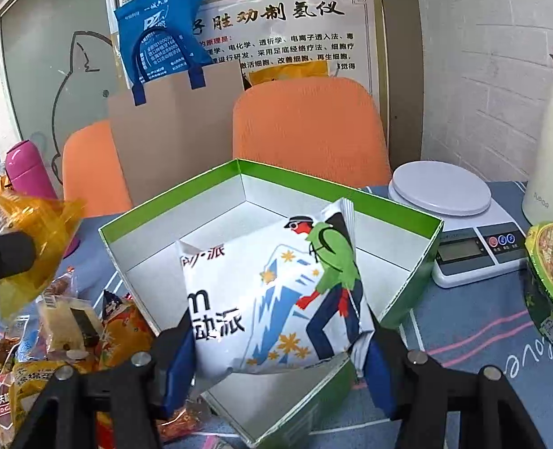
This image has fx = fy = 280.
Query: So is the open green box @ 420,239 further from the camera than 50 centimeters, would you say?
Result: no
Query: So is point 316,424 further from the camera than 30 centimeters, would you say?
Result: no
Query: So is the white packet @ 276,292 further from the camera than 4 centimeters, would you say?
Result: yes
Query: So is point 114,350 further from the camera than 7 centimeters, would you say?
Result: yes
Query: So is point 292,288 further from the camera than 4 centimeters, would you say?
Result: yes
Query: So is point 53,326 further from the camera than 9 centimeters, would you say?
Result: yes
